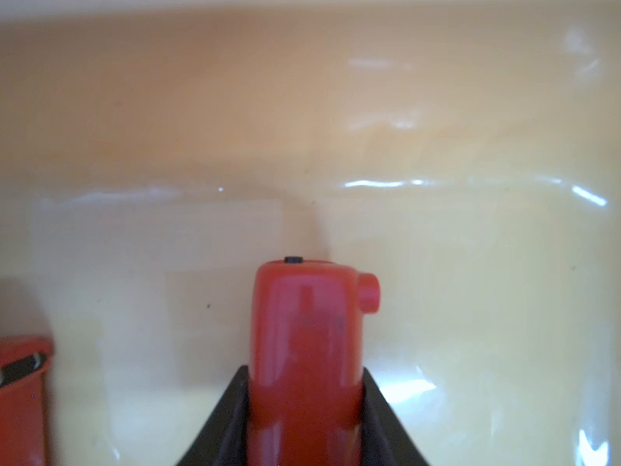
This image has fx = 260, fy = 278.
* **lens-to-red flashlight @ column 306, row 318 distance (metres):** 0.074
* **the red flashlight @ column 306, row 318–the point at column 314, row 346 distance (metres):** 0.007
* **the point at column 125, row 211 depth estimate (metres):** 0.105
* **the point at column 442, row 418 → the point at column 562, row 318 length (metres):** 0.065
* **further back: the point at column 314, row 346 or the point at column 562, row 318:** point at column 562, row 318
* **the point at column 446, row 421 depth value (metres):** 0.119
* **measured distance the point at column 509, row 206 to the point at column 507, row 335 (metres):** 0.052
